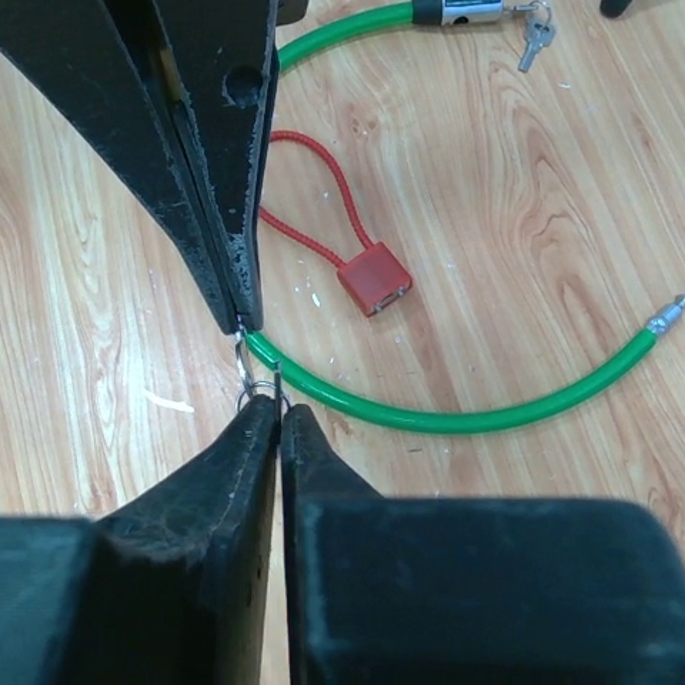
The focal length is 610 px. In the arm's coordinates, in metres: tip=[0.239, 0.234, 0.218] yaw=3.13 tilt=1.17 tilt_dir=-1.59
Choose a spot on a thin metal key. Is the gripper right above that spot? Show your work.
Thin metal key: pixel (538, 32)
Spot straight below the gripper: (300, 474)
Offset right in the picture: about 0.163 m
Offset up in the picture: about 0.288 m
Picture right, in the arm's axes = (cos(yaw), sin(yaw)) = (cos(3.13), sin(3.13)) = (-1.000, 0.012)
Picture up, in the arm's axes = (-sin(yaw), cos(yaw)) = (-0.012, -1.000)
Move = offset right * picture right + offset up * picture up = 0.163 * (-1.000, 0.012) + 0.288 * (-0.012, -1.000) = (-0.166, -0.286) m
Goal = tip + move = (0.239, 0.234) + (-0.166, -0.286) = (0.073, -0.052) m
Distance to move = sqrt((-0.166)^2 + (-0.286)^2) = 0.331 m
Lined up (within 0.02 m)? 0.331 >= 0.02, so no
